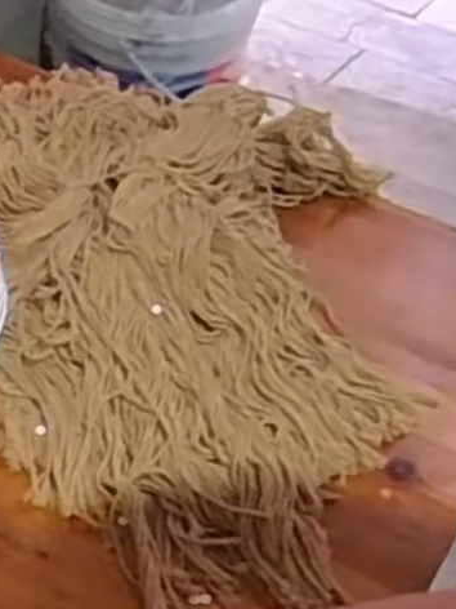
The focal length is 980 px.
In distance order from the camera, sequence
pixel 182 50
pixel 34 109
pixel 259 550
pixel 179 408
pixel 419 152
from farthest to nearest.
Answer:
pixel 419 152
pixel 182 50
pixel 34 109
pixel 179 408
pixel 259 550

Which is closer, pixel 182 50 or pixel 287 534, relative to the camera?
pixel 287 534

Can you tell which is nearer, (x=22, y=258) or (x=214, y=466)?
(x=214, y=466)

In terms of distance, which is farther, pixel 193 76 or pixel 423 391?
pixel 193 76

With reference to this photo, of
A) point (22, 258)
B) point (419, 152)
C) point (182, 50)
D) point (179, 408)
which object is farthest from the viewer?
point (419, 152)

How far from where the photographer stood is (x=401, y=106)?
2.043 m

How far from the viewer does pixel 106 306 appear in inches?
19.73

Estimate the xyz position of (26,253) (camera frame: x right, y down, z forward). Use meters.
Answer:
(-0.112, -0.028, 0.539)

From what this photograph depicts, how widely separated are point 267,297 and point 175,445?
10.4 cm

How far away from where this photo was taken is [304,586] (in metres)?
0.430

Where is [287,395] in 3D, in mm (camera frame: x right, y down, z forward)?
(29, 45, 486)

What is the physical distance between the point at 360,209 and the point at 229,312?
0.159m

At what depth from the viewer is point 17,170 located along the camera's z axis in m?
0.600

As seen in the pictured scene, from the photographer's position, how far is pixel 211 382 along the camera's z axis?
0.491 m

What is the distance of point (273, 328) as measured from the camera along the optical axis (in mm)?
512

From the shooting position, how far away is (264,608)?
42.4 cm

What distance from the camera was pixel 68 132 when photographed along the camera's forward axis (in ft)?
2.018

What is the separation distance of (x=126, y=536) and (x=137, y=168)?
21.7cm

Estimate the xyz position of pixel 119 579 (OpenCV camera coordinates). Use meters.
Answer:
(-0.048, 0.123, 0.427)

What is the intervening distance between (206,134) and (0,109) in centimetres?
15.2

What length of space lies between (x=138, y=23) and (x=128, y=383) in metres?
1.041

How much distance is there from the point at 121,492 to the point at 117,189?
0.593 feet

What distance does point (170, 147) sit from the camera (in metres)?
0.574
